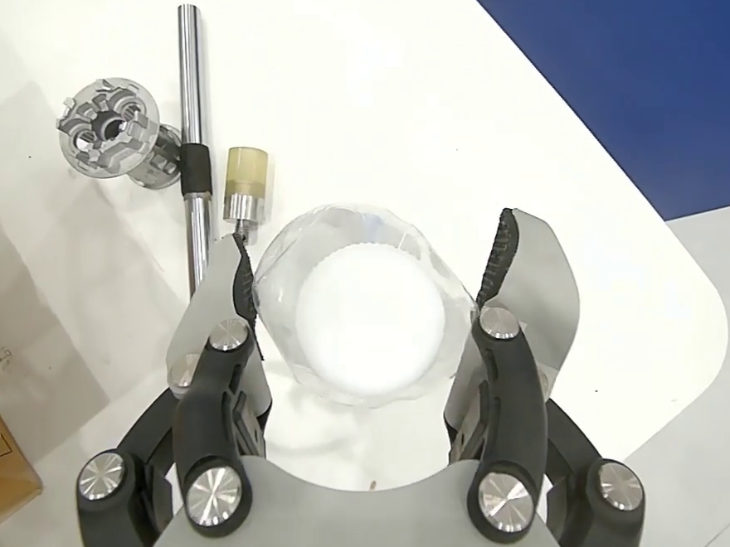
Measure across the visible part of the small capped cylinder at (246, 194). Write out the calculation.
Real span: about 2.5 cm
Edge pixels: (224, 193), (266, 196)
Apparent span = sqrt((266 - 224)^2 + (196 - 193)^2) = 42 px
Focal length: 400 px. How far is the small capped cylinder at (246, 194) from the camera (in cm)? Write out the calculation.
Depth = focal length * real span / apparent span = 400 * 2.5 / 42 = 23.8 cm
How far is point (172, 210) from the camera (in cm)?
26.3
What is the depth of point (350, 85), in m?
0.271
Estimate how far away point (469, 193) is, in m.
0.258
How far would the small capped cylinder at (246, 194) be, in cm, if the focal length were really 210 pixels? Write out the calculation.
Depth = focal length * real span / apparent span = 210 * 2.5 / 42 = 12.5 cm
